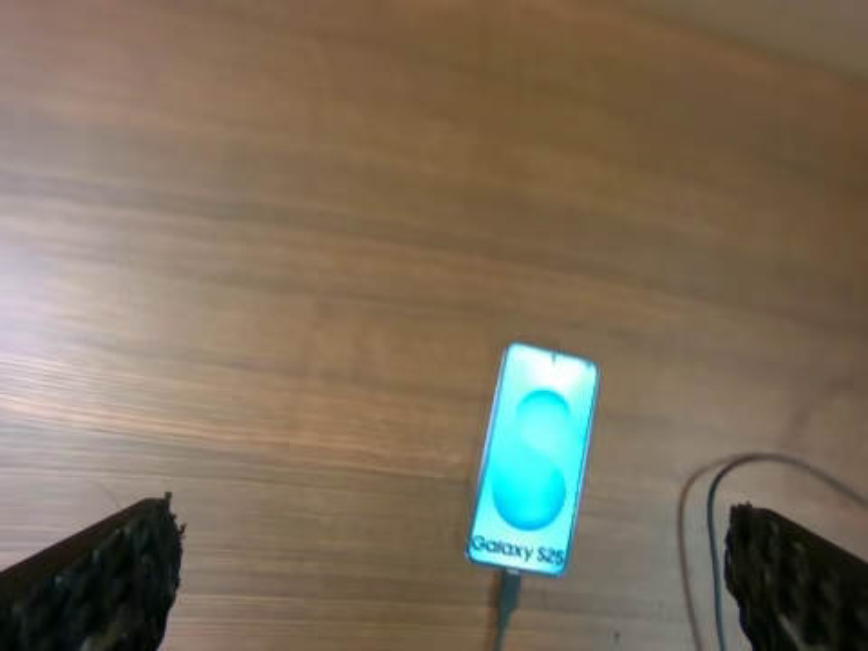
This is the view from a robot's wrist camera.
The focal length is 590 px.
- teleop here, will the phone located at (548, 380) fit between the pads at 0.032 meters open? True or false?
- False
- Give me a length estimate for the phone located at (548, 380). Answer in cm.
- Approximately 14.6 centimeters.
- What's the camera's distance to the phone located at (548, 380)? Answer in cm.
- The depth is 40.7 centimeters.
